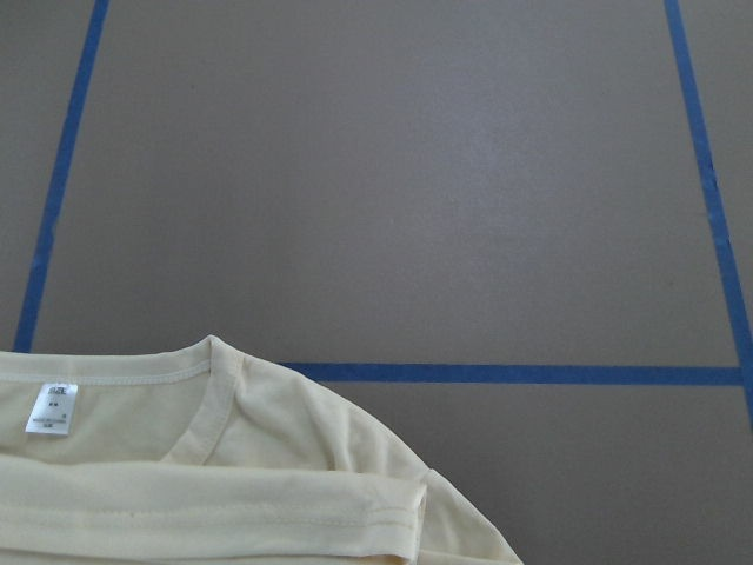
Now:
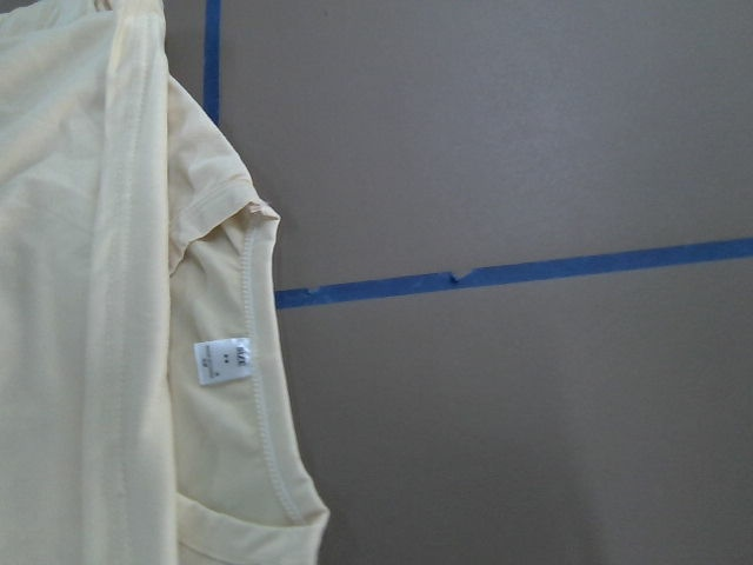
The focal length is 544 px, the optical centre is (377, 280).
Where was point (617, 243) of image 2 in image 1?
[406, 354]
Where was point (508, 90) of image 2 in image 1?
[342, 191]
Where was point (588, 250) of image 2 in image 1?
[379, 358]
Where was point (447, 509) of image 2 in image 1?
out of view
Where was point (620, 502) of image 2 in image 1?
out of view
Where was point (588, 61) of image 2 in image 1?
[421, 174]
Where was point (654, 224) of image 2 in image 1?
[443, 340]
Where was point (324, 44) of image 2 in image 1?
[182, 118]
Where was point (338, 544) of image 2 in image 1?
out of view
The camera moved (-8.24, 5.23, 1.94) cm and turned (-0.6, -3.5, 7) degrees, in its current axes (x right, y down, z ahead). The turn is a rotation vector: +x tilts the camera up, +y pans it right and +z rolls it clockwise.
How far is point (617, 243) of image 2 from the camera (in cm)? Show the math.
In image 1: (406, 354)
Lens distortion: small
Corrected for the turn = (406, 354) rotated by (0.6, 3.5, -7) degrees = (448, 342)
Parallax in x = 448 − 617 = -169 px
Pixels from centre = 448 − 377 = 71 px
Depth = (focal length × move right − pixels from centre × move ahead) ÷ parallax = (544 × (-8.24) − 71 × 1.94) ÷ (-169) = (-4482.56 − 137.74) ÷ (-169) = -4620.3 ÷ (-169) = 27.3 cm
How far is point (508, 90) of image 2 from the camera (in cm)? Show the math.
In image 1: (342, 191)
Lens distortion: small
Corrected for the turn = (342, 191) rotated by (0.6, 3.5, -7) degrees = (364, 188)
Parallax in x = 364 − 508 = -144 px
Pixels from centre = 364 − 377 = -13 px
Depth = (focal length × move right − pixels from centre × move ahead) ÷ parallax = (544 × (-8.24) − (-13) × 1.94) ÷ (-144) = (-4482.56 − (-25.22)) ÷ (-144) = -4457.34 ÷ (-144) = 31.0 cm
